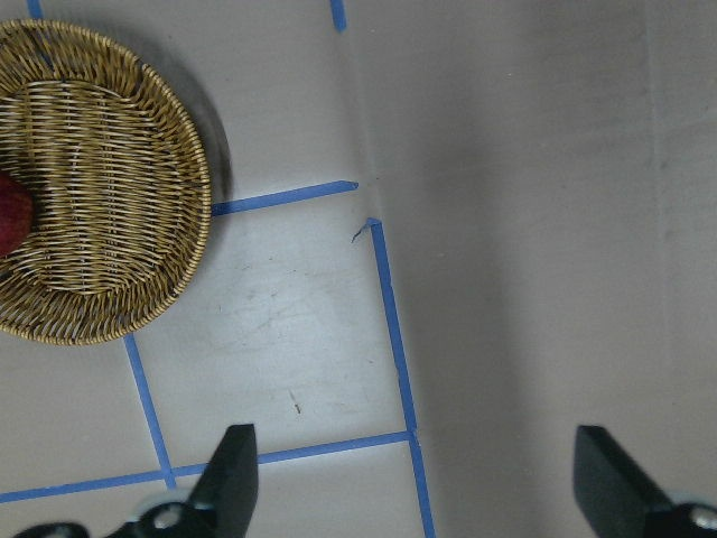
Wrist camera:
I'd like the distance from the camera to the surface at x=459, y=251. Say it as you would aloud.
forty-five centimetres
What is the depth value of the basket near x=102, y=179? Say it as you would aloud.
forty-four centimetres
Distance to the surface at x=156, y=300 exceeds distance to the surface at x=196, y=511 by how much? Say it as you would aloud.
thirty-three centimetres
Depth reading at the surface at x=482, y=100? Say it as you would aloud.
forty-two centimetres
What's the 3D distance the surface at x=103, y=270 to the basket near x=102, y=179? Say it as you would aloud.
eight centimetres
Along the viewing direction, how far away is the surface at x=103, y=270? Say it as you would aloud.
forty-five centimetres
Find the real distance, not the image one, between the surface at x=156, y=300 and the surface at x=482, y=100. Say it as you would aloud.
thirty-one centimetres
Checking: how far is the surface at x=695, y=226 from my camera right now? Say it as you would aloud.
forty-four centimetres
